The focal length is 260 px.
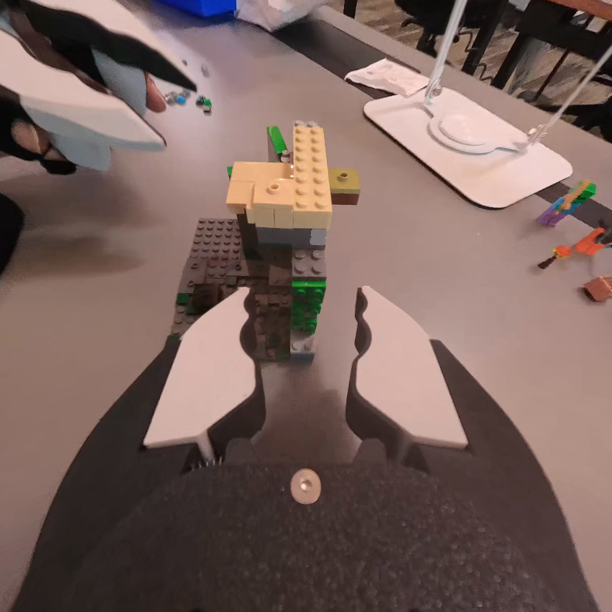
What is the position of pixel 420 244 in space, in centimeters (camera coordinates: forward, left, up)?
(23.3, -10.4, 5.6)

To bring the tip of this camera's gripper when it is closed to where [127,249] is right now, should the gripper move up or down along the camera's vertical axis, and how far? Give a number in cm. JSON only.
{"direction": "up", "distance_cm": 3.8}

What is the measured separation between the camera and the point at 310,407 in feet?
0.524

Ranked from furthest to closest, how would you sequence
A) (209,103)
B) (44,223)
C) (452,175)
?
(209,103), (452,175), (44,223)

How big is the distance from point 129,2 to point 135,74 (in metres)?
0.563

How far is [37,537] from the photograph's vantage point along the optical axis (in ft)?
0.405

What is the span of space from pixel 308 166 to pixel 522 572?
0.138 meters

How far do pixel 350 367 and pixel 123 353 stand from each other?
15.1cm

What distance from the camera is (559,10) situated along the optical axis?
1005mm

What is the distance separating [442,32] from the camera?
5.297ft

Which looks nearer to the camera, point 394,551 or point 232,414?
point 394,551

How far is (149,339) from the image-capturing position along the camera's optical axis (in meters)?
0.174

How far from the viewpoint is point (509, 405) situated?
168 mm

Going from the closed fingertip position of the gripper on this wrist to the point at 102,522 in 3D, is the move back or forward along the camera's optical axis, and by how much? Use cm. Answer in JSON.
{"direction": "back", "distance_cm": 9.6}

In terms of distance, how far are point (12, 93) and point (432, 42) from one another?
100.81 inches

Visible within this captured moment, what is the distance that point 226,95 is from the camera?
337 millimetres

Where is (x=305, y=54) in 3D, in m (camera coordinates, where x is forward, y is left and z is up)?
(0.416, 0.001, 0.408)

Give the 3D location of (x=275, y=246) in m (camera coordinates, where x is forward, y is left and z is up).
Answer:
(0.129, 0.015, 0.030)

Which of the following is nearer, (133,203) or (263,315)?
(263,315)

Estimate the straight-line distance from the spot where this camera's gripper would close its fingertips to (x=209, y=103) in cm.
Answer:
32.3

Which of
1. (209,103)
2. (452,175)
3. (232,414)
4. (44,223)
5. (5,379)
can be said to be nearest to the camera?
(232,414)

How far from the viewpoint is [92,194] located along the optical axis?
0.772 feet

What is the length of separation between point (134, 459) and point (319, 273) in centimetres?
9.0

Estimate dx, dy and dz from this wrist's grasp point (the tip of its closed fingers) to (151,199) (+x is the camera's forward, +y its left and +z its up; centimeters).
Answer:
(9.4, 14.3, 9.0)

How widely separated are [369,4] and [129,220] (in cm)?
434.7

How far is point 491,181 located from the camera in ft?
0.914
